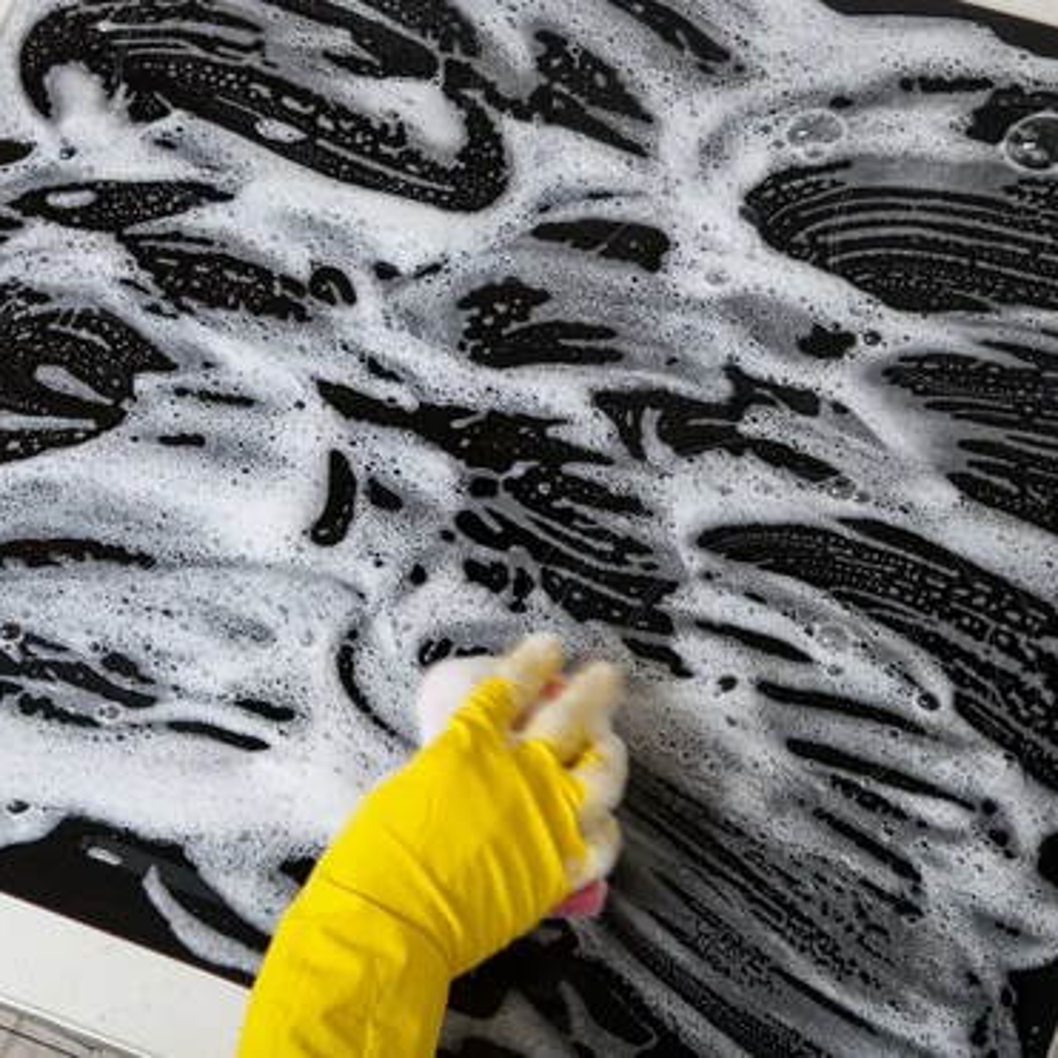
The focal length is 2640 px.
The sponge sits 1.002 meters from the camera.
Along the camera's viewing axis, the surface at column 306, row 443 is 1.054 meters out.
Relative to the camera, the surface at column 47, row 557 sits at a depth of 1.048 meters.
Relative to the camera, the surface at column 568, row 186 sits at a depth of 1.076 meters.
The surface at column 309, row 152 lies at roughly 1.090 meters from the camera.
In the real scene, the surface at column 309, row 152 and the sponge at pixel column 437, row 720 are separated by 0.251 meters, point to point.
